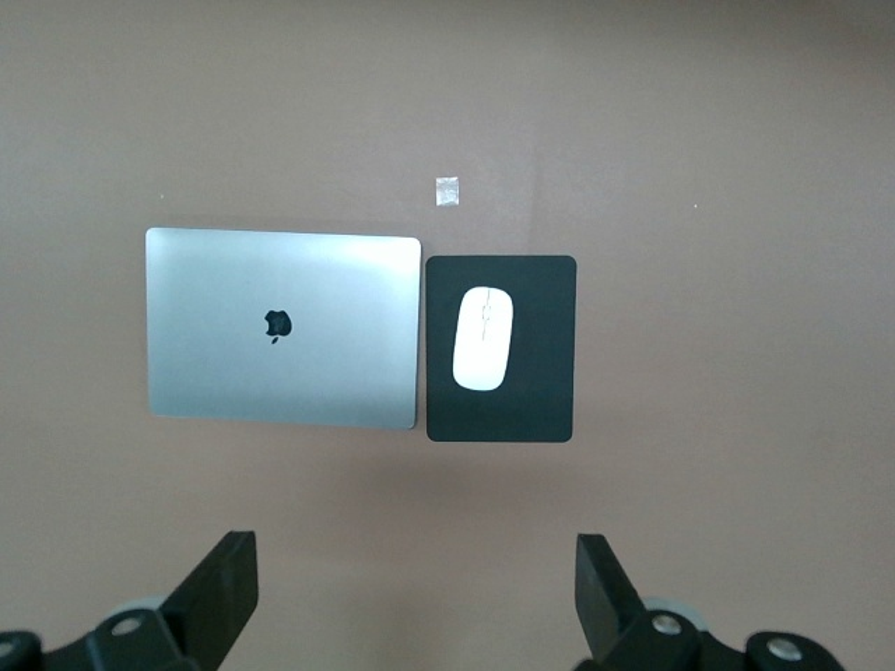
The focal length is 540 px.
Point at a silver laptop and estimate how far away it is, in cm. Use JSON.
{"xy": [274, 327], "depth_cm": 59.6}
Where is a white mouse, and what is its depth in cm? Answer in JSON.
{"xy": [485, 308], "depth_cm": 59.5}
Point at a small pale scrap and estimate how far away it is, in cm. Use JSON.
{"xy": [445, 185], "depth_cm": 58.3}
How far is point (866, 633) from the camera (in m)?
0.621
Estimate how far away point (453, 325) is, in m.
0.599
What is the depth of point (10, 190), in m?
0.601
